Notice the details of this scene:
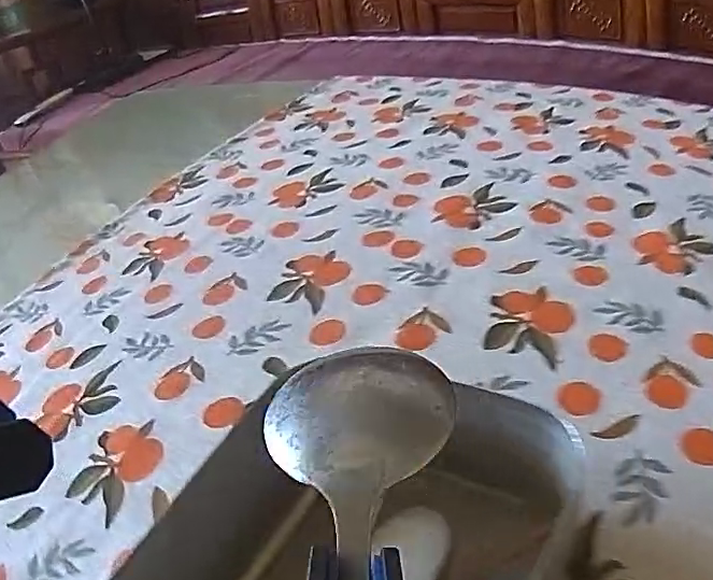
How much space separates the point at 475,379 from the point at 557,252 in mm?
119

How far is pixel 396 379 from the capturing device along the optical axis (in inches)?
6.20

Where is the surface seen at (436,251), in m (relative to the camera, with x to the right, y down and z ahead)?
(0.049, -0.025, 0.411)

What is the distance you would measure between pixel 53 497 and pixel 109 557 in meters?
0.060

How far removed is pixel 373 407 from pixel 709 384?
0.207 m

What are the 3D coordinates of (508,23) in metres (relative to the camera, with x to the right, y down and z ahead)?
(0.302, -0.553, 1.253)

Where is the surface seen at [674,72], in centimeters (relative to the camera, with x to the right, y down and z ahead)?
(51.0, -37.4, 95.6)

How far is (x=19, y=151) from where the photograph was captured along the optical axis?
57.27 inches

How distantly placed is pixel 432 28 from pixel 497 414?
1288mm

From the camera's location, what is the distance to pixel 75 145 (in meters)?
0.803

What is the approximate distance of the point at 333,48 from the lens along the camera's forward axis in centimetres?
136.4

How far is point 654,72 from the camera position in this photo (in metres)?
0.963

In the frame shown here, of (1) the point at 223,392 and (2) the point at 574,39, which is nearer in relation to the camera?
(1) the point at 223,392

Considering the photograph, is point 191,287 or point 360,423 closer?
point 360,423

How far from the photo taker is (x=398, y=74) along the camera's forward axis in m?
1.119

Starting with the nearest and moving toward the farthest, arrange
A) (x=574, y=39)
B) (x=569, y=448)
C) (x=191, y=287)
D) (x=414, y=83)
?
(x=569, y=448) → (x=191, y=287) → (x=414, y=83) → (x=574, y=39)

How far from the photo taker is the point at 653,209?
41.3 cm

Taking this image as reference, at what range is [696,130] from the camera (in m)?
0.510

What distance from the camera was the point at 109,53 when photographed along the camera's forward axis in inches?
69.07

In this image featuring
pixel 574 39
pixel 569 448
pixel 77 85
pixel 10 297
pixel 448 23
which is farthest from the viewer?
pixel 77 85

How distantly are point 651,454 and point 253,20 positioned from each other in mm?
1617

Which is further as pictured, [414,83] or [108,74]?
[108,74]

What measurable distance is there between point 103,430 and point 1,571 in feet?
0.315
